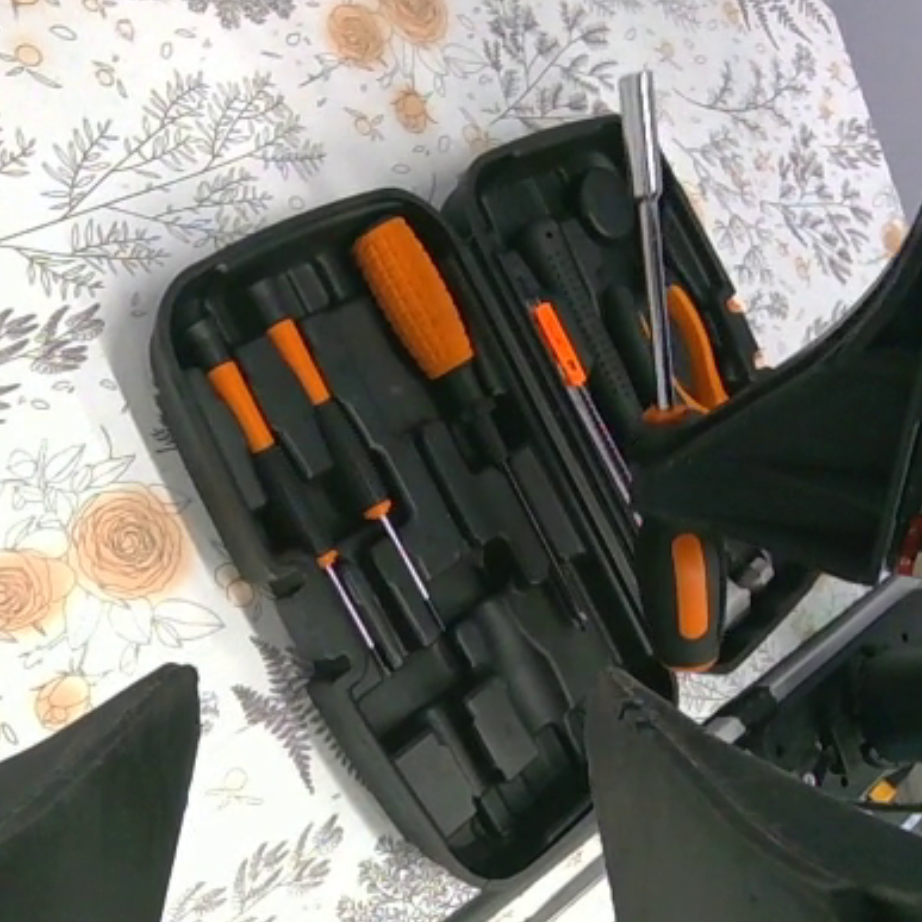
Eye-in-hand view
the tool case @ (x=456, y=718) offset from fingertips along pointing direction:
4.0 inches
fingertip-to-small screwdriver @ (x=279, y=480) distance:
7.2 inches
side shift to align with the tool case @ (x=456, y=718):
0.8 inches right
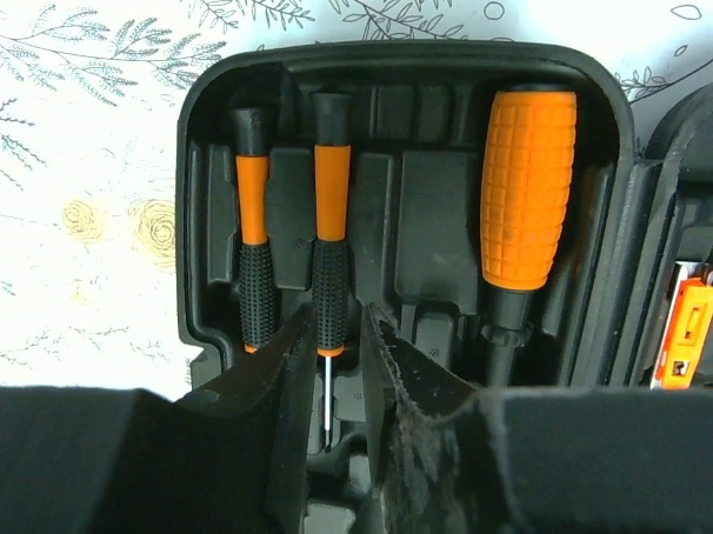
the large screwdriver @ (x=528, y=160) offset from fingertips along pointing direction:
1.1 inches
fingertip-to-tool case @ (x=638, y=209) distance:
3.8 inches
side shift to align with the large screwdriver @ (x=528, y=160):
2.2 inches right
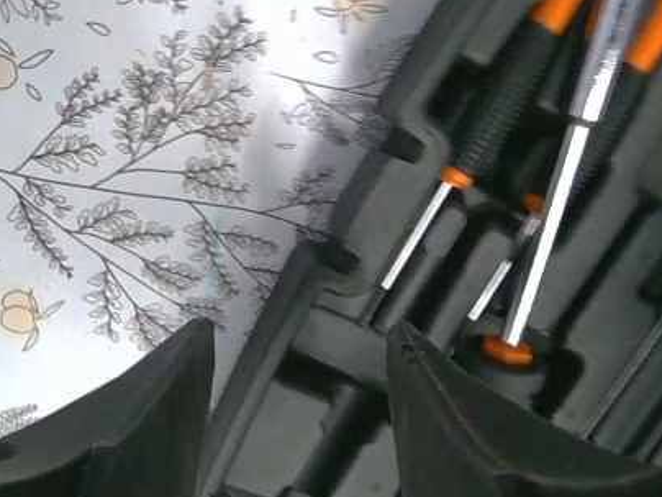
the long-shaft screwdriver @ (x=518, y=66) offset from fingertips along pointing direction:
2.3 inches
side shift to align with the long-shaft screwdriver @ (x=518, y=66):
2.2 inches right
